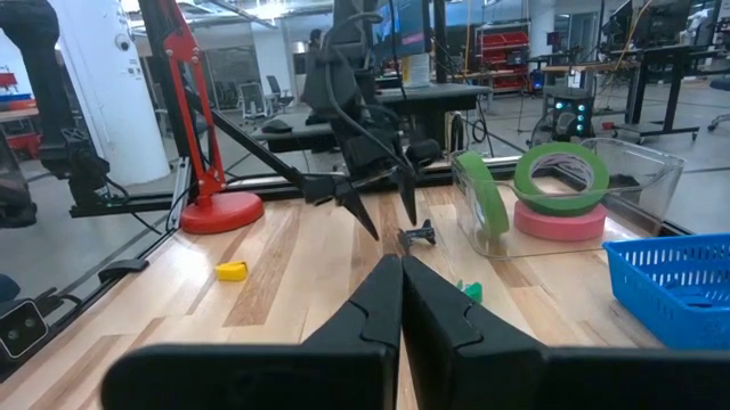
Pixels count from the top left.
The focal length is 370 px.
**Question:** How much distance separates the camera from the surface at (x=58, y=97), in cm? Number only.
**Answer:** 68.3

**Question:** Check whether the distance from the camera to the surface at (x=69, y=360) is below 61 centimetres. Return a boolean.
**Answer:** true

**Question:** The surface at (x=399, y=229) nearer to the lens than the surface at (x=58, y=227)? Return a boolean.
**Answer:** true

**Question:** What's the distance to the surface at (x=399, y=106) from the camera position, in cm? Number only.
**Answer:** 114.9

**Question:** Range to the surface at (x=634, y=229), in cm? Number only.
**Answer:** 50.0

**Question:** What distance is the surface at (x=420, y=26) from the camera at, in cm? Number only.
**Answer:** 123.2

